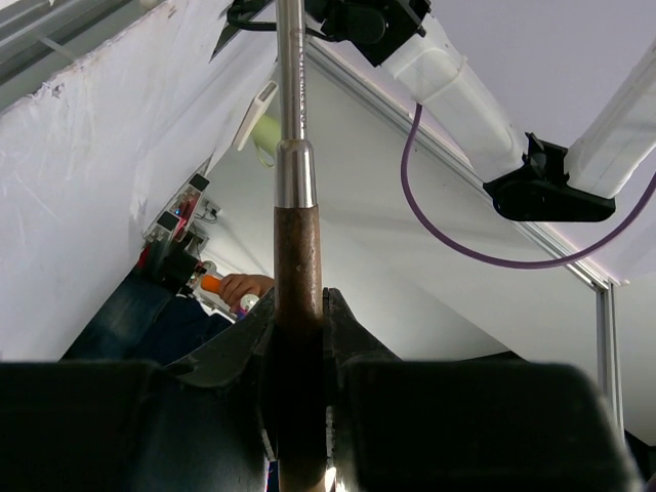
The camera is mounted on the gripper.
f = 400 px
(1) is the point at 439,329 further away than 100 centimeters from cam
Write 1 for yes and 0 for no.
Solution: 1
(2) Tell me how far into the scene the point at 584,183 sits, measured from the camera. I need it in cm.
Solution: 44.5 centimeters
(3) So how far away from us is the point at 106,350 in this picture (cm)?
Solution: 84.4 centimeters
(4) What's the distance to the point at 443,177 from the camera position (cm)?
Solution: 99.6 centimeters
